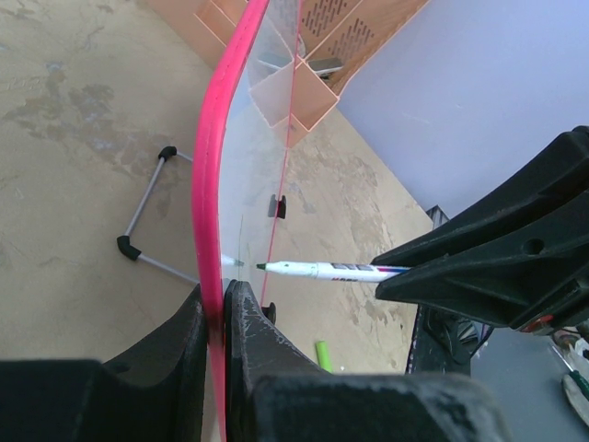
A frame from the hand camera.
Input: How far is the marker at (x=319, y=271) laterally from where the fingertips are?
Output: I'd say 49 millimeters right.
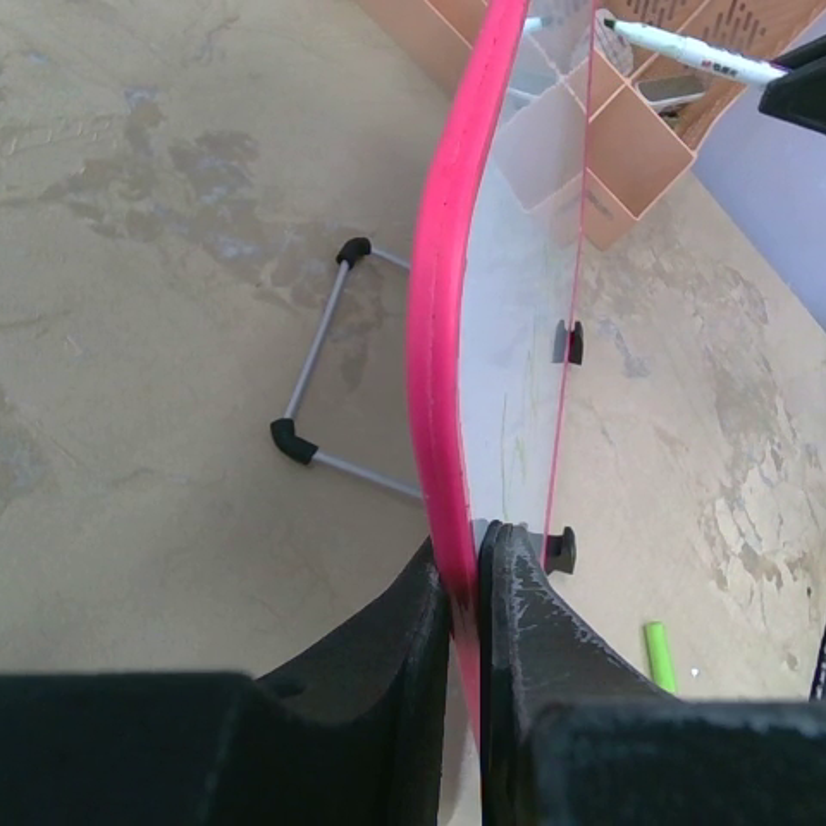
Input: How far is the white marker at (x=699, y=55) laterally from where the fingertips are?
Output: I'd say 80 millimeters right.
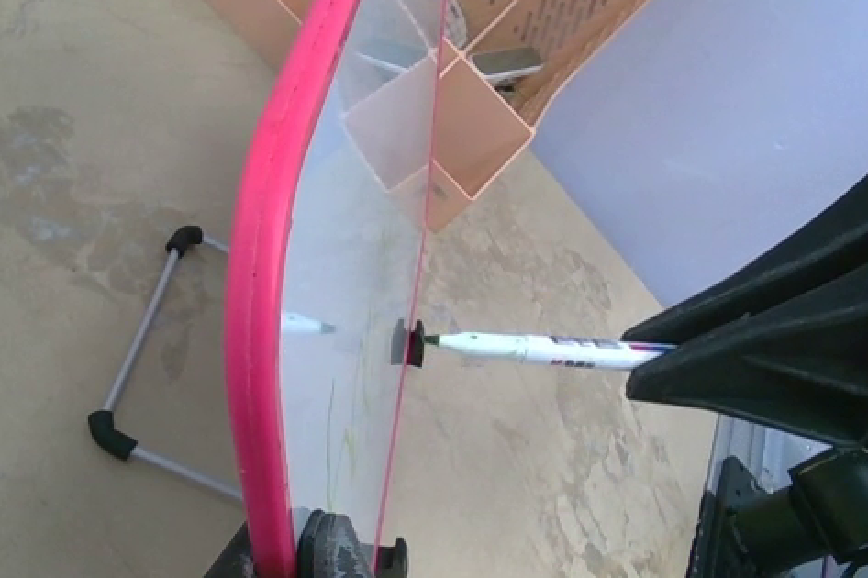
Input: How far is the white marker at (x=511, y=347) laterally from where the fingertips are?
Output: I'd say 65 millimeters right.
